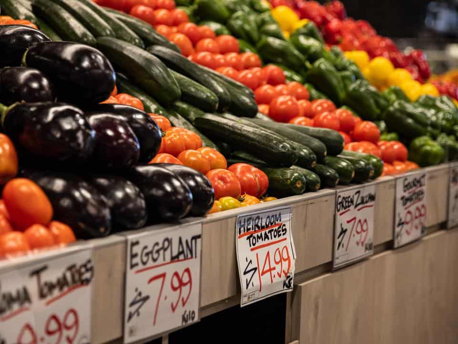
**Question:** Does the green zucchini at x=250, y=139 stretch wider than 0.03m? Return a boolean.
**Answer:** True

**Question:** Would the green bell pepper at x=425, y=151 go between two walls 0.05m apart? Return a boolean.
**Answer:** False

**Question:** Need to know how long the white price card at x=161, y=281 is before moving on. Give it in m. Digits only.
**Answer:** 0.17

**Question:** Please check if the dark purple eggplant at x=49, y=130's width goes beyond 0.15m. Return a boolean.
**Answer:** False

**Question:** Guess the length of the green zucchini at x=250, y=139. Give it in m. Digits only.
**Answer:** 0.21

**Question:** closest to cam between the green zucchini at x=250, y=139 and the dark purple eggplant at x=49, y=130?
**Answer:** dark purple eggplant

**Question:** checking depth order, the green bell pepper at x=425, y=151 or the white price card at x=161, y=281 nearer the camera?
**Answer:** white price card

